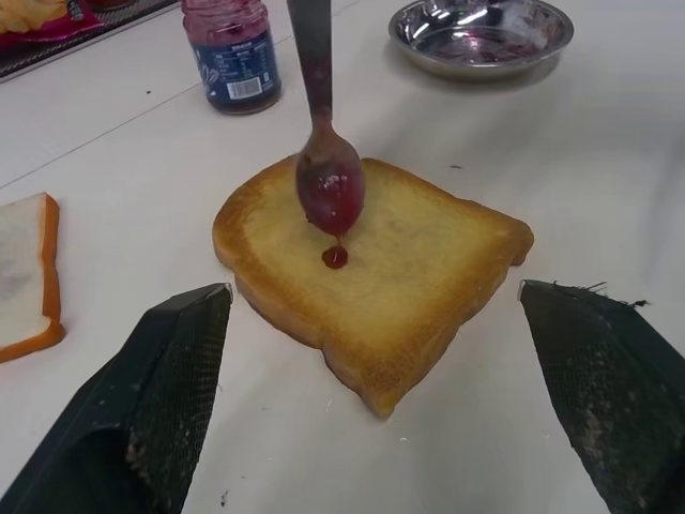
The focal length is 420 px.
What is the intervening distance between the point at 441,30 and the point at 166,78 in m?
0.24

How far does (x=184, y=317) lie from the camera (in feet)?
0.25

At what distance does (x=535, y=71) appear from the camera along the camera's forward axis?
0.33 metres

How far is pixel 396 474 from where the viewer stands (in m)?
0.16

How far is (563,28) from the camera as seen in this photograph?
31.2 centimetres

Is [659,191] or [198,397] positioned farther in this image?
[659,191]

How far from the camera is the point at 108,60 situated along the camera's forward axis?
39.8 centimetres

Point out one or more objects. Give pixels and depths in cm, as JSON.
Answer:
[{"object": "bread slice", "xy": [407, 268], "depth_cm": 18.7}, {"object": "spoon", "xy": [324, 162], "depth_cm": 16.0}]

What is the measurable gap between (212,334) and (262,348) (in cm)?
10.6

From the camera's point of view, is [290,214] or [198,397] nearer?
[198,397]

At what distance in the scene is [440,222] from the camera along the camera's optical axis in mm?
204

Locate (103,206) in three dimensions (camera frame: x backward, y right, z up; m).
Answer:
(-0.263, -0.150, 0.033)

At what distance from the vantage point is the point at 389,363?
0.522 feet

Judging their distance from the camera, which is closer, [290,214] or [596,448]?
[596,448]

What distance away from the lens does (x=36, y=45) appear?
0.41 meters

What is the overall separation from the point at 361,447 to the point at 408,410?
0.93 inches

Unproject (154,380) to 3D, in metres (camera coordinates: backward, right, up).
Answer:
(-0.064, -0.028, -0.018)

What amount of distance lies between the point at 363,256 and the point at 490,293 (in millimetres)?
61
